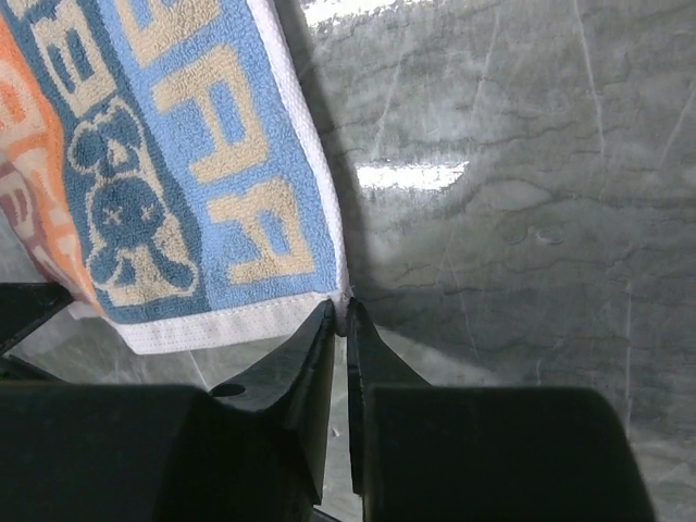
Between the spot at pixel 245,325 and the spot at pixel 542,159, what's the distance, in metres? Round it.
Approx. 0.13 m
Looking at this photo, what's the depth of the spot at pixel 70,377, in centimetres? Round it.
Approx. 39 cm
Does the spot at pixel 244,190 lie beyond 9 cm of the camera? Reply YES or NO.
YES
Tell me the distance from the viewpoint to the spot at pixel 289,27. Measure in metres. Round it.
Approx. 0.12 m
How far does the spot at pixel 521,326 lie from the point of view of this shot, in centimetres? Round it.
Approx. 12 cm
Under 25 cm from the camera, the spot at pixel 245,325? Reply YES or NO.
YES
